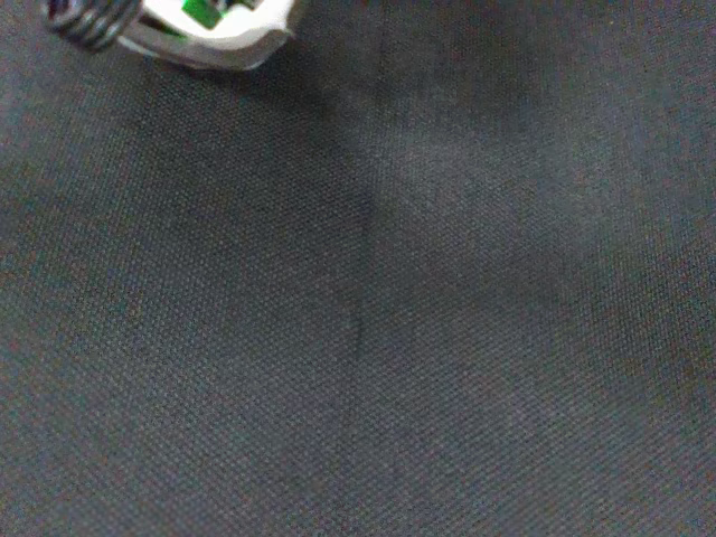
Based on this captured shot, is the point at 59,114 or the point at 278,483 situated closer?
the point at 278,483

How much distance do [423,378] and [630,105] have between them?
7.2 cm

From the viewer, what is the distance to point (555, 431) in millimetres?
103

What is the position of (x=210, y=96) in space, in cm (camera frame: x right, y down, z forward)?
(-2.6, -3.0, 12.0)

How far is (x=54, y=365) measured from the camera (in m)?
0.096

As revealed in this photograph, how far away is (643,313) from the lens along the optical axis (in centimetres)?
11.4

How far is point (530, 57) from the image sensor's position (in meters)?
0.136

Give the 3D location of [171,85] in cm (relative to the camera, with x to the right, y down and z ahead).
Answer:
(-3.3, -3.2, 12.0)

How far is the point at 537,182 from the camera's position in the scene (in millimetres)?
123

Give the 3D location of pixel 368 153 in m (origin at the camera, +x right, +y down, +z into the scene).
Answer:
(0.001, -0.020, 0.120)

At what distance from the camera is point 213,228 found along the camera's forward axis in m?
0.109

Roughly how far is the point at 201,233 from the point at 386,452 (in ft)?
0.145

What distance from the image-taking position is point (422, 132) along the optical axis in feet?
0.407

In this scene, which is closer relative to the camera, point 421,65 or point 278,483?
point 278,483

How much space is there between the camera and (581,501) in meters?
0.098

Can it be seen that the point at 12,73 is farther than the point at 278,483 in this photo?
Yes

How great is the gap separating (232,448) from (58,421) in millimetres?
23

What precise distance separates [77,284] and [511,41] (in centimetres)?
9.3

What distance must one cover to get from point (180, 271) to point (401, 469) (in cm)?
4.4

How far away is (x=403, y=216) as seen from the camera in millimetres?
115

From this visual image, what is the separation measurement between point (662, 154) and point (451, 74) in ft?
0.140
